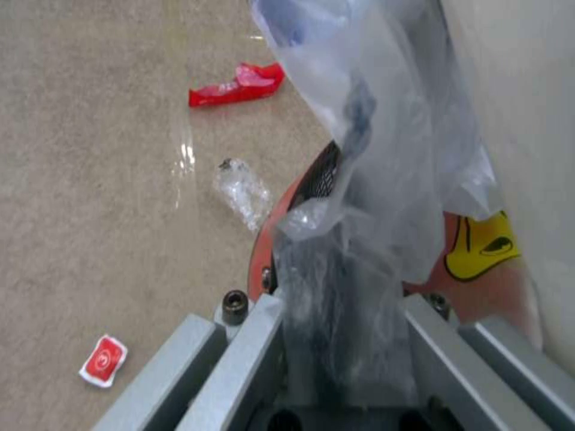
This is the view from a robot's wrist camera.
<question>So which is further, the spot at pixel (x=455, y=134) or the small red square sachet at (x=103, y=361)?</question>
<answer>the small red square sachet at (x=103, y=361)</answer>
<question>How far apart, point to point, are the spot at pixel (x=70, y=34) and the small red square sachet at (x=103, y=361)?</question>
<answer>approx. 51.5 cm</answer>
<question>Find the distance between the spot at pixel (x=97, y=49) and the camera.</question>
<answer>approx. 60.6 cm</answer>
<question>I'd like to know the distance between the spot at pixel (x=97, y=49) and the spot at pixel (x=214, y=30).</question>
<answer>approx. 25.4 cm</answer>
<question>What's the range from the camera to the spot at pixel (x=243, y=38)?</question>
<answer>approx. 73.0 cm</answer>
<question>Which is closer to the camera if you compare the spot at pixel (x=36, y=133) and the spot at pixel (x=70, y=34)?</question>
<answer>the spot at pixel (x=36, y=133)</answer>
